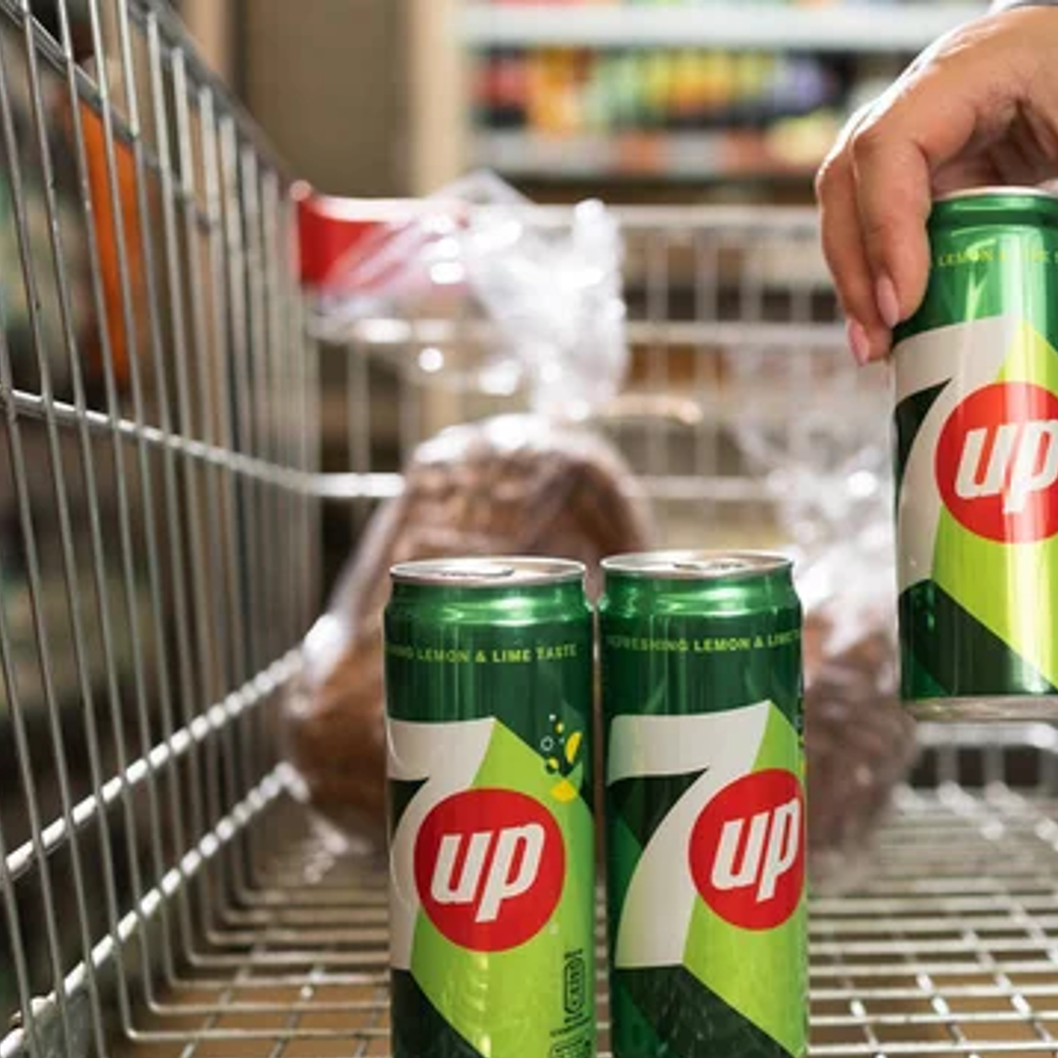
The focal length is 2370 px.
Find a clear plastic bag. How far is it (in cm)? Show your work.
Pixel: (840, 598)
Opposite edges: (811, 362), (864, 870)
Apparent size = √((864 - 811)² + (870 - 362)²) = 511 px
Physical size ≈ 22.3 cm
Distance from the camera = focal length × physical size / apparent size = 2370 × 22.3 / 511 = 103.4 cm
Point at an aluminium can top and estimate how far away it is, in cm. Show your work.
Pixel: (489, 571)
Opposite edges: (394, 574), (583, 571)
Apparent size = √((583 - 394)² + (574 - 571)²) = 189 px
Physical size ≈ 5.2 cm
Distance from the camera = focal length × physical size / apparent size = 2370 × 5.2 / 189 = 65.2 cm
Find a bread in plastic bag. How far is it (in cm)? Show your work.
Pixel: (444, 524)
Opposite edges: (291, 760), (574, 427)
Apparent size = √((574 - 291)² + (760 - 427)²) = 437 px
Physical size ≈ 18.5 cm
Distance from the camera = focal length × physical size / apparent size = 2370 × 18.5 / 437 = 100.3 cm
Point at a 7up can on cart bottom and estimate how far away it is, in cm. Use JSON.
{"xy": [492, 826], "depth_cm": 63.8}
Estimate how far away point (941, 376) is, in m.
0.66
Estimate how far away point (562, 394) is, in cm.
116.6
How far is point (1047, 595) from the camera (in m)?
0.65
